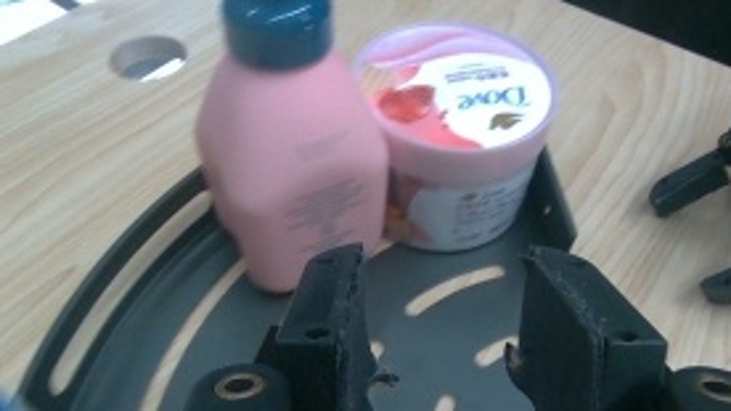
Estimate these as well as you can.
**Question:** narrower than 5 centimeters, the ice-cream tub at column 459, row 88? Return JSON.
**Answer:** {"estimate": false}

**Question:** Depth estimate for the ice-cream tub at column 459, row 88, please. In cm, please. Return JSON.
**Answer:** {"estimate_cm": 26.1}

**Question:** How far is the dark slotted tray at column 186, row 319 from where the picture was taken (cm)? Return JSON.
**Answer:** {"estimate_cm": 26.6}

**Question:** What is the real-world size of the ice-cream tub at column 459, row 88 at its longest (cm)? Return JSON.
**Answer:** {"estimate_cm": 11.0}

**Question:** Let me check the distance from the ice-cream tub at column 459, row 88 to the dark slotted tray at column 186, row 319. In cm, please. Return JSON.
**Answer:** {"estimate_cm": 16.4}

